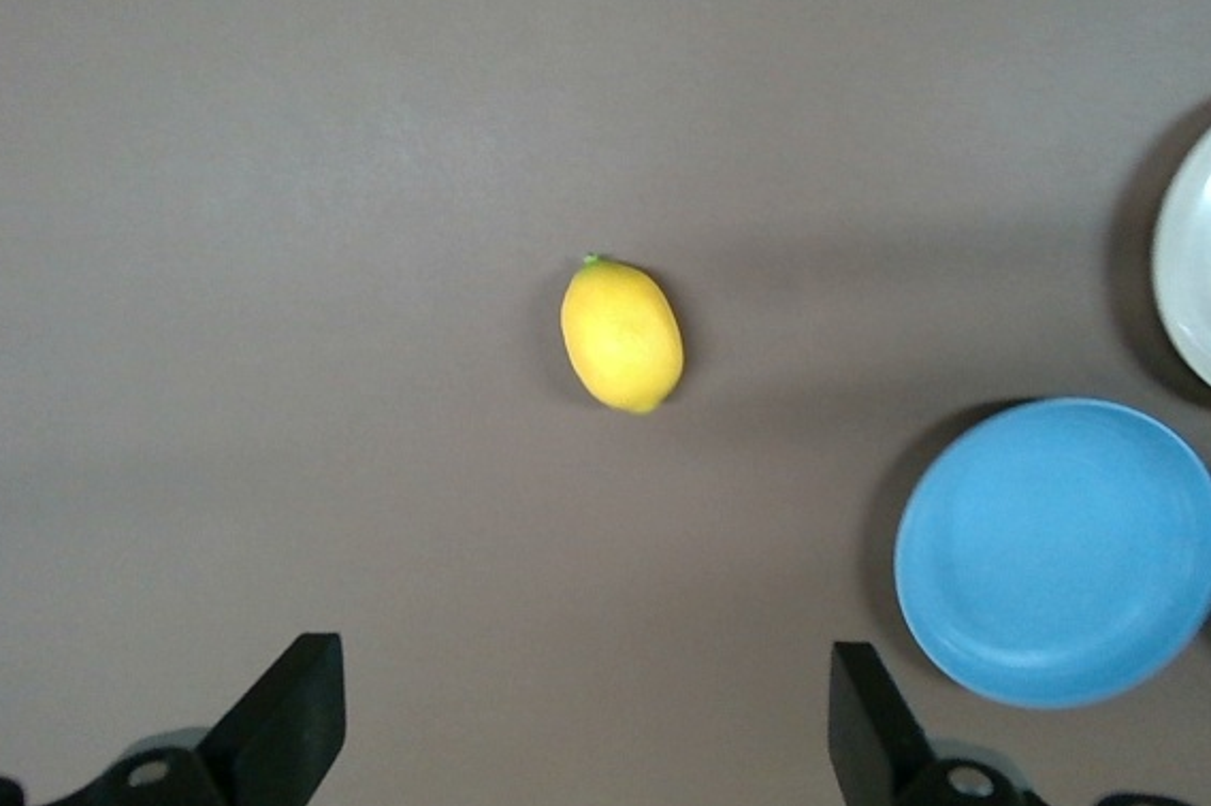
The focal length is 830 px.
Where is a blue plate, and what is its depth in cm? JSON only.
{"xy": [1062, 551], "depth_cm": 51.8}
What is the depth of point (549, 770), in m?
0.561
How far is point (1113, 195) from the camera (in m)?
0.481
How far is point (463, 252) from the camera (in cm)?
49.4
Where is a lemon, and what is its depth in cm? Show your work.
Location: (621, 333)
Edges: (601, 399), (643, 273)
Span in the image = √((643 − 601)² + (399 − 273)²) = 133 px
Real span ≈ 7.3 cm
Distance from the camera = focal length × real span ÷ span in the image = 830 × 7.3 ÷ 133 = 45.6 cm
